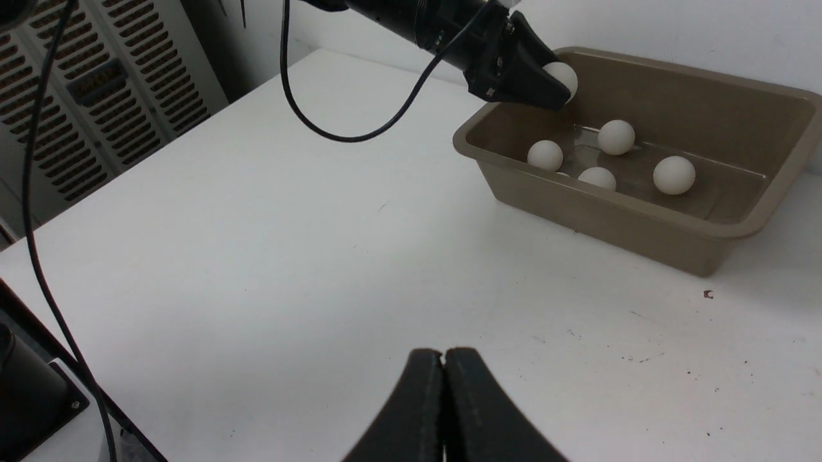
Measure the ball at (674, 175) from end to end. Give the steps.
True size ≈ 3.9 cm
Opposite edges: (660, 161), (688, 189)
Apparent size = √((688 - 660)² + (189 - 161)²) = 40 px
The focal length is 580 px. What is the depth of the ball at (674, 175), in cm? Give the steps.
Distance = focal length × true size / apparent size = 580 × 3.9 / 40 = 56.5 cm
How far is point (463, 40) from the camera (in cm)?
48.5
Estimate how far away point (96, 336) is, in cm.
62.9
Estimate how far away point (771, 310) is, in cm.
50.2
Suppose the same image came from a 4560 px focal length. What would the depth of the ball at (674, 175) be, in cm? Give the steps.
Distance = focal length × true size / apparent size = 4560 × 3.9 / 40 = 444.6 cm
